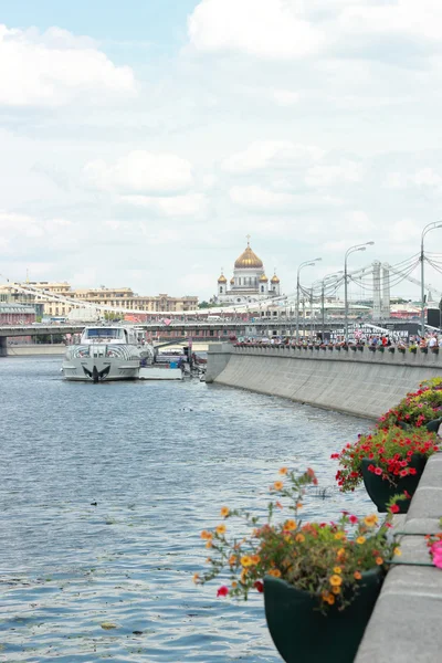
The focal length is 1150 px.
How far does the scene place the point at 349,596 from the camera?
8.06 meters

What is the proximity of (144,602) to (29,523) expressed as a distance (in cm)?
790

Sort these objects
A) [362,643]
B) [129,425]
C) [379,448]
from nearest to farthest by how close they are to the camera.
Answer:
[362,643] < [379,448] < [129,425]

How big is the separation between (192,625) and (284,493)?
6.03m

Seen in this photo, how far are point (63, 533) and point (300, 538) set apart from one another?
14.8 m

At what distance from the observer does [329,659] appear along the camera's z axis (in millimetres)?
8289

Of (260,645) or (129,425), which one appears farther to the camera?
(129,425)

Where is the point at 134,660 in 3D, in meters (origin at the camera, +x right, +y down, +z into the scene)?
(-1.02, 3.88, 13.55)

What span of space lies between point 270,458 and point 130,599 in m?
20.2

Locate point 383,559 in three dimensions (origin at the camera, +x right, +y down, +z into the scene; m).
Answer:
(1.19, 1.67, 8.41)

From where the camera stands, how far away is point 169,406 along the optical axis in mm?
69938

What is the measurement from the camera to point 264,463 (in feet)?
114

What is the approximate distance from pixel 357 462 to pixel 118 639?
3764 mm

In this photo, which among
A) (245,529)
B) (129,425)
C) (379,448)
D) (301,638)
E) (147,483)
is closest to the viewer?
(301,638)

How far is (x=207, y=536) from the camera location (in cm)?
852

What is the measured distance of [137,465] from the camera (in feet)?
116

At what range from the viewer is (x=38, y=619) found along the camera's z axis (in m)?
15.6

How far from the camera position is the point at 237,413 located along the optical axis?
59.7 metres

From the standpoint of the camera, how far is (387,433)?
15.4 meters

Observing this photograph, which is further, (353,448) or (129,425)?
(129,425)

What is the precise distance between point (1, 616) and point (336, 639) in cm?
877

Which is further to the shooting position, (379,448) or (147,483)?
(147,483)

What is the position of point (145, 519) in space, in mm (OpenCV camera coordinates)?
(-1567, 3899, 23734)
